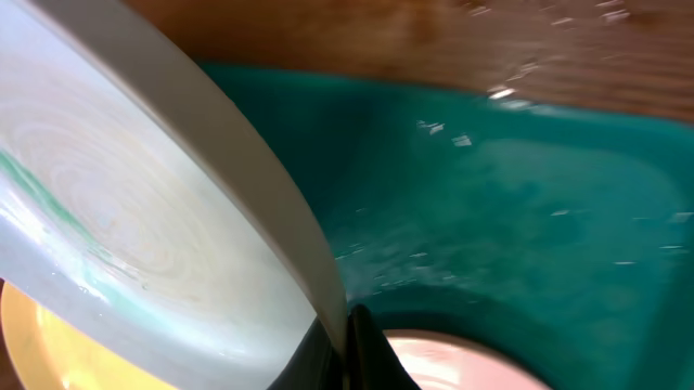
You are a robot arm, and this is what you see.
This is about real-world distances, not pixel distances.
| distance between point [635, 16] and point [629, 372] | 16.2 cm |
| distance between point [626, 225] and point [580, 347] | 6.5 cm |
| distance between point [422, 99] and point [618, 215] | 10.1 cm |
